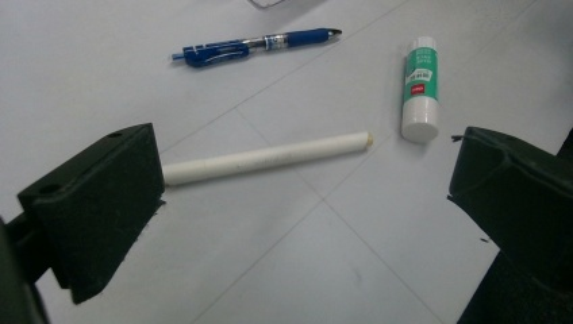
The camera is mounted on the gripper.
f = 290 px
Q: Hey, how wide's the glue stick at <420, 108> in centimeters? Return JSON.
A: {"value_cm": 2.3}
Q: What's the depth to the glue stick at <420, 108> in centimeters? Return JSON.
A: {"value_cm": 21.5}
Q: Distance, the glue stick at <420, 108> to the blue pen at <202, 56> in centimeters? Return JSON.
A: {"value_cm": 16.8}
Q: What's the distance from my viewpoint to the blue pen at <202, 56> in centimeters? Return JSON.
A: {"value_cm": 22.2}
